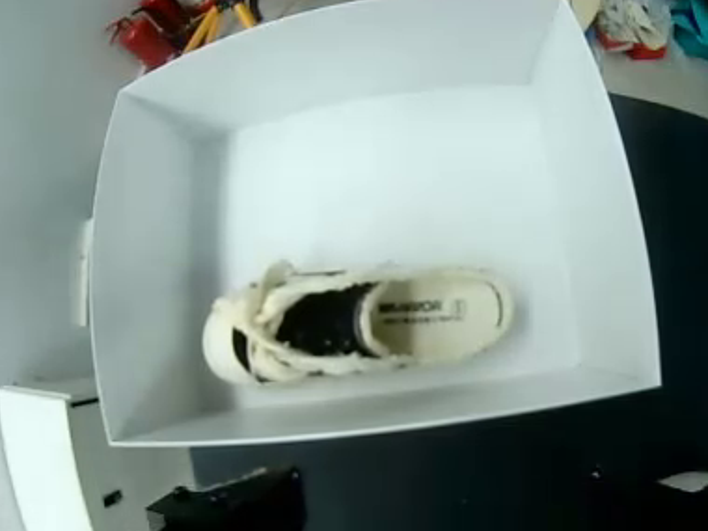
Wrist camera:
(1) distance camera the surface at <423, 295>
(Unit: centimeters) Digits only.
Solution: 31.0
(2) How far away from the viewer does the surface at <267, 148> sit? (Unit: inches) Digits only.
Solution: 15.6
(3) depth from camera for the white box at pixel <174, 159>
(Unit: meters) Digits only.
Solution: 0.377
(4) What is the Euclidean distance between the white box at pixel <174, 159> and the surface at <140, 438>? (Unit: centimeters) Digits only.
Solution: 26.9
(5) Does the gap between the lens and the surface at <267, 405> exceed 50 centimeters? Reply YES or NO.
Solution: NO.
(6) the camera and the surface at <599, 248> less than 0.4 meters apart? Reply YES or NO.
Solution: YES.
